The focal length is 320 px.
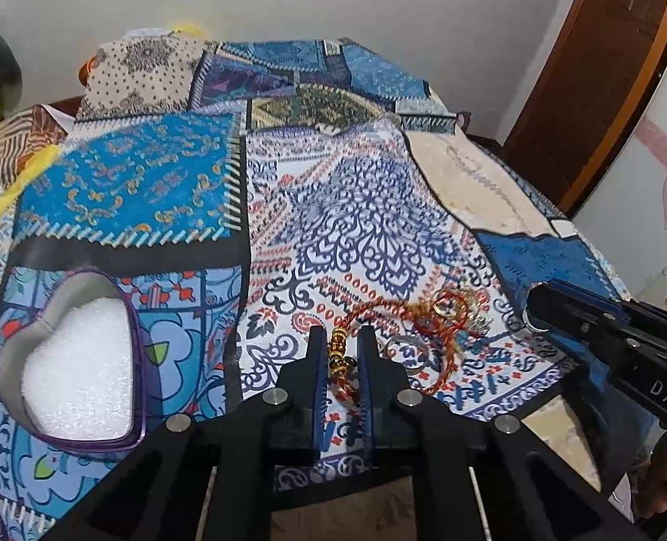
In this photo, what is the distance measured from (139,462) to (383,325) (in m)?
0.126

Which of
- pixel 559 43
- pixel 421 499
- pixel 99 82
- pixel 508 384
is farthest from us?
pixel 559 43

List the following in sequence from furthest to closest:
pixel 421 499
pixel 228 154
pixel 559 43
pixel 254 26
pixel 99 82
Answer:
pixel 559 43 → pixel 254 26 → pixel 99 82 → pixel 228 154 → pixel 421 499

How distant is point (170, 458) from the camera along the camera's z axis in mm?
55

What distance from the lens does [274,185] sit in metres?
0.261

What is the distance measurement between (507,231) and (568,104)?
187.8 cm

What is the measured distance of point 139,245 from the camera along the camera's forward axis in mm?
198

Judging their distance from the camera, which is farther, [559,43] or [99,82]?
[559,43]

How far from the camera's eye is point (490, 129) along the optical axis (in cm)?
190.9

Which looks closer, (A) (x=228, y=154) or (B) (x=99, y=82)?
(A) (x=228, y=154)

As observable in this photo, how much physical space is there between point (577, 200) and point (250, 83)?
1.207 m

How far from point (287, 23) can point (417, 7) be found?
64.7 cm

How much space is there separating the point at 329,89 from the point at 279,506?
0.533 m

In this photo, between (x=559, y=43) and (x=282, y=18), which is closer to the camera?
(x=282, y=18)

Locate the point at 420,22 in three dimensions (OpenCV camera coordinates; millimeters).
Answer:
(429, -1242, 1172)

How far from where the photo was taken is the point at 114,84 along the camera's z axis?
1.235ft

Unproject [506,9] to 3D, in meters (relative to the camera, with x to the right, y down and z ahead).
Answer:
(0.976, -1.477, 1.117)

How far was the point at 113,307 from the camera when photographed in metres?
0.137

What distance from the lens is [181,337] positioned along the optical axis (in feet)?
0.540

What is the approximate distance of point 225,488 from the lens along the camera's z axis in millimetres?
49

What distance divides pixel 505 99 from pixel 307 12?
1.450 meters

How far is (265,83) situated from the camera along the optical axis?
21.43 inches

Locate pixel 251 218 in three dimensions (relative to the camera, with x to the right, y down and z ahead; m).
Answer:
(-0.063, -0.040, 0.235)
